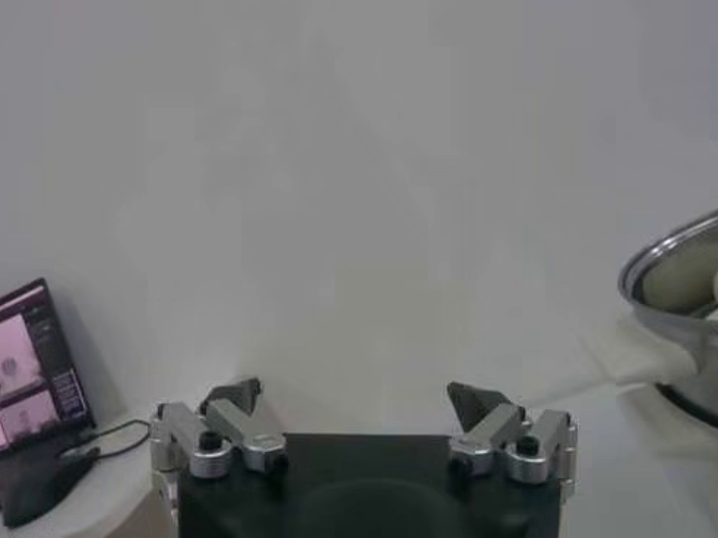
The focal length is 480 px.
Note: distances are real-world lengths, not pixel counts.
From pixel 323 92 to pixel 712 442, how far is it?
1.877 ft

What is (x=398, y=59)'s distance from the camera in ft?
2.116

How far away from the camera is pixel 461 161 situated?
0.651 meters

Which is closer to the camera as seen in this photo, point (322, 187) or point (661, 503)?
point (661, 503)

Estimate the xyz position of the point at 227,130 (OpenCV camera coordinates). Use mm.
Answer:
(-193, -202, 696)

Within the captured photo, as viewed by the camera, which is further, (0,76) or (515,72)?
(0,76)

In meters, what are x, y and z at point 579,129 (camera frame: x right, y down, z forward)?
(0.280, -0.177, 0.622)

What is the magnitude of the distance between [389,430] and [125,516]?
0.391 meters

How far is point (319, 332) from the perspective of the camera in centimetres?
71.3

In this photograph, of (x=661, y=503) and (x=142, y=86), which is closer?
(x=661, y=503)

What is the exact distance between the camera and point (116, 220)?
29.20 inches

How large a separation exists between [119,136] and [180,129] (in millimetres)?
105

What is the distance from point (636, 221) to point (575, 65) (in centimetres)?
21.2

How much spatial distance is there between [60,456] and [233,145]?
1.650 feet

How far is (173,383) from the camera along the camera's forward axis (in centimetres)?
76.1

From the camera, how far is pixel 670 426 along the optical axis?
12.97 inches

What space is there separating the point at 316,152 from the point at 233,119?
0.135 m

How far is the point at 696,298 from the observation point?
42.4 centimetres

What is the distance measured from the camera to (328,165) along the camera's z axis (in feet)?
2.228

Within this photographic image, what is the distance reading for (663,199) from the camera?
61.7 cm

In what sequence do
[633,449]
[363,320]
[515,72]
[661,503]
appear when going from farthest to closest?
[363,320]
[515,72]
[633,449]
[661,503]

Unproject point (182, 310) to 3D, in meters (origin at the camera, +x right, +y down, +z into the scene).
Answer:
(-0.279, 0.065, 0.743)

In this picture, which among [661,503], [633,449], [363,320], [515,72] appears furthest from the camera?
[363,320]
